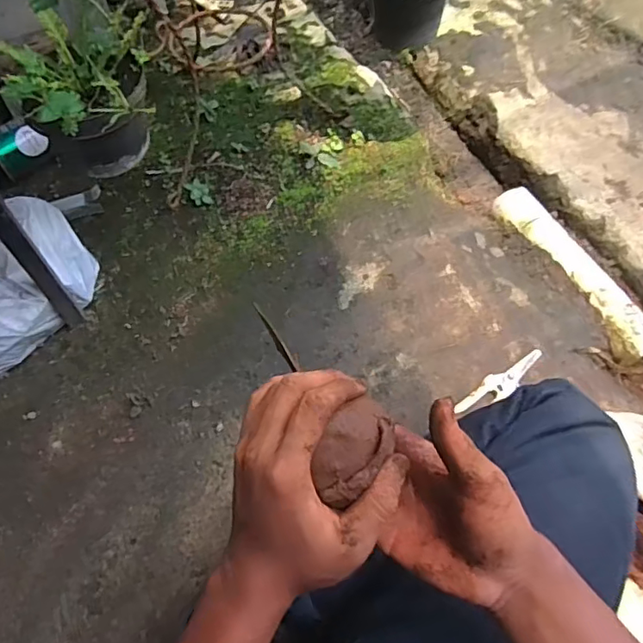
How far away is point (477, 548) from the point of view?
34.7 cm

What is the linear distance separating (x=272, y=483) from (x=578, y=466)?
0.368m

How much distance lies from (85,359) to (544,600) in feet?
2.540

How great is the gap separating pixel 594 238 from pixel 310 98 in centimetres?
65.1

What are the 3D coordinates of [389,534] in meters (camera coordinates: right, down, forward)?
(0.046, 0.148, 0.388)

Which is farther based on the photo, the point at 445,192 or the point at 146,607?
the point at 445,192

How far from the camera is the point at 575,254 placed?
105.9 centimetres

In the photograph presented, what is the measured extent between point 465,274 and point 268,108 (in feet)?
1.897

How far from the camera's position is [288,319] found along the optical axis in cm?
95.0

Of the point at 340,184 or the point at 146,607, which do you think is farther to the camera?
the point at 340,184

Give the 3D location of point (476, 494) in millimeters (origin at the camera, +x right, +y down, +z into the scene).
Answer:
(89, 101, 331)

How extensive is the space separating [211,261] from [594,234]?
720 mm

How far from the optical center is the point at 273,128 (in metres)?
1.166

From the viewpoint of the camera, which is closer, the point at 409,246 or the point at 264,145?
the point at 409,246

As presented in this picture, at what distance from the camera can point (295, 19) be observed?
4.528 feet

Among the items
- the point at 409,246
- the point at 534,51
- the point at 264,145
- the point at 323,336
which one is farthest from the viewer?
the point at 534,51

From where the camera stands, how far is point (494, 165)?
1212 millimetres

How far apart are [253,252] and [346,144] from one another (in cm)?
33.0

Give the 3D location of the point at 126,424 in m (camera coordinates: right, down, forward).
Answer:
(-0.313, 0.164, 0.848)

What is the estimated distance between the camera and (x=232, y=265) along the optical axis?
99.6 cm

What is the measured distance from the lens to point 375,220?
1051 millimetres

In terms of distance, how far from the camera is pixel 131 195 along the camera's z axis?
1.058 m

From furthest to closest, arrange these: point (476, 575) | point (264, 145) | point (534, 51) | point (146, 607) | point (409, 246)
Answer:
point (534, 51) → point (264, 145) → point (409, 246) → point (146, 607) → point (476, 575)
